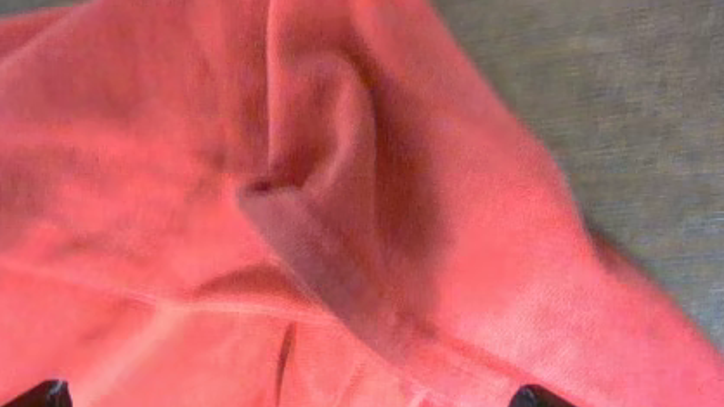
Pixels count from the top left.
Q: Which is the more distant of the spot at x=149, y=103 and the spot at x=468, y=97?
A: the spot at x=149, y=103
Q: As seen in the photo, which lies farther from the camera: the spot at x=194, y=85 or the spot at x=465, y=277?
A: the spot at x=194, y=85
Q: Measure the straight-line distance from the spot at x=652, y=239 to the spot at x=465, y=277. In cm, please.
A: 5.1 cm
